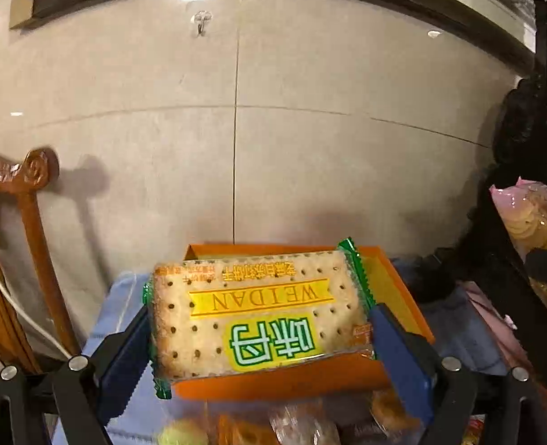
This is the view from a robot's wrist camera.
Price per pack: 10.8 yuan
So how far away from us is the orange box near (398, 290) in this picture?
approximately 14.0 in
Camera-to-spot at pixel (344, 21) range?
approximately 12.5 in
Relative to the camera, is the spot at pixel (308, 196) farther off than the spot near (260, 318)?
yes
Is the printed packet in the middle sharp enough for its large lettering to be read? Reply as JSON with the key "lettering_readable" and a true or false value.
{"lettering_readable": true}
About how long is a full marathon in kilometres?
About 42 kilometres
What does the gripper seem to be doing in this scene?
Picking and placing packaged snacks
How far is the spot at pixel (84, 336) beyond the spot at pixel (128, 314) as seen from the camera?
approximately 9.6 in
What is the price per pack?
10.8 yuan
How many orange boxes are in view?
There is one orange box.
